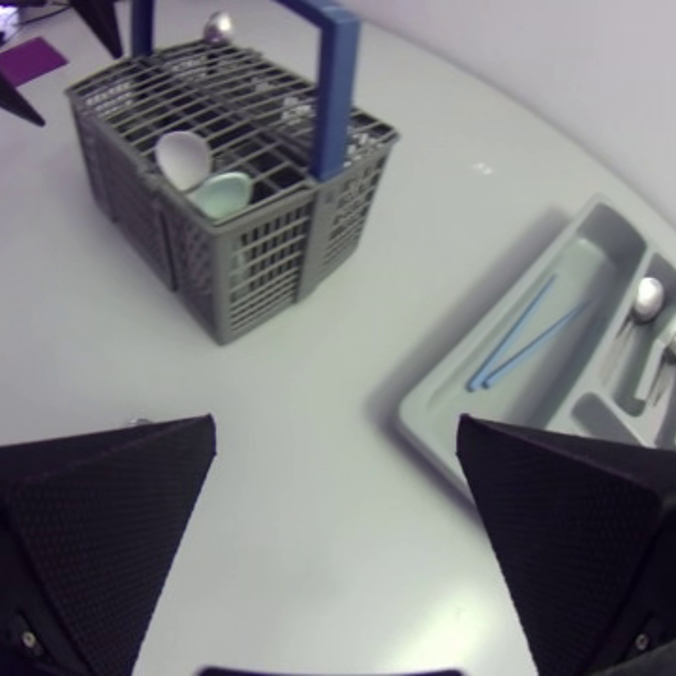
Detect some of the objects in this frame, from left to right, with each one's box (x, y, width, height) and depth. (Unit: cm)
1. gray cutlery basket: [68, 41, 330, 303], 23.7 cm
2. silver metal spoon: [203, 11, 32, 34], 29.0 cm
3. silver metal spoon: [603, 276, 62, 105], 37.8 cm

